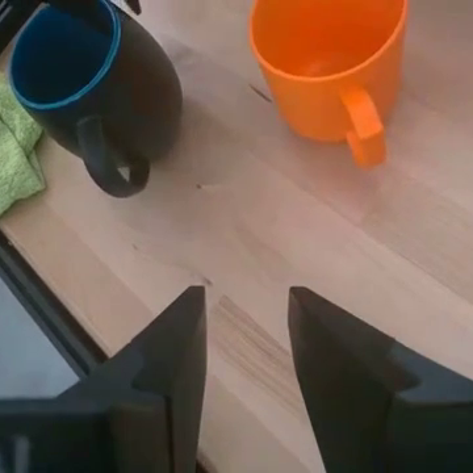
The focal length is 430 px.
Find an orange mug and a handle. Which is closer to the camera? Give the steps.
Orange mug: at (325, 41), depth: about 29.8 cm
Handle: at (103, 157), depth: about 26.9 cm
Comparison: 26.9 < 29.8
Answer: handle
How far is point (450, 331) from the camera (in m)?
0.256
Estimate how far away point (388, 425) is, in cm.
6.1
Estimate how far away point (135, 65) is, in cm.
27.2
